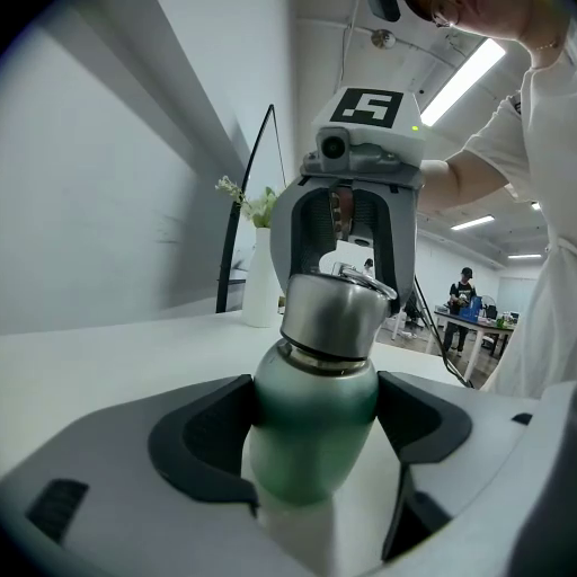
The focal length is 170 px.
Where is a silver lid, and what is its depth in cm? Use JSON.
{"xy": [334, 311], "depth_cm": 7.8}
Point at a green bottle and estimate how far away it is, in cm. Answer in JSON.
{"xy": [311, 434], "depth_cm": 7.5}
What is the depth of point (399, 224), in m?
0.102
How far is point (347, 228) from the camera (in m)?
0.170
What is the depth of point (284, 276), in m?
0.107
